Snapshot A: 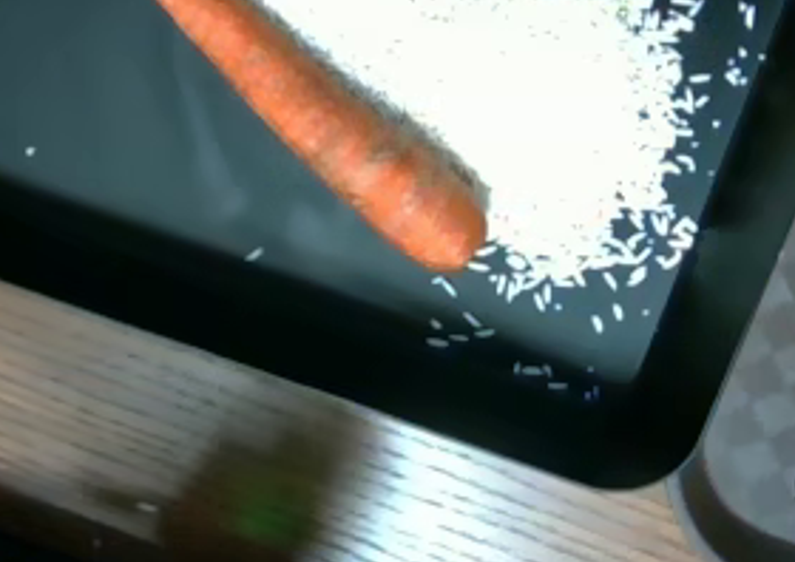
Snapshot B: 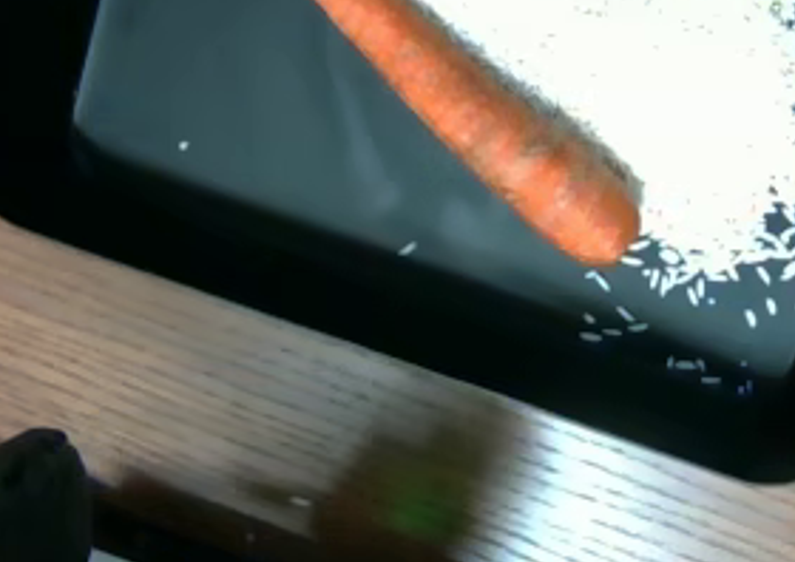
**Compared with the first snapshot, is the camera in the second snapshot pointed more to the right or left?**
left

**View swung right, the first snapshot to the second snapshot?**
no

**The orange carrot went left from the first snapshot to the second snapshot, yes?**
no

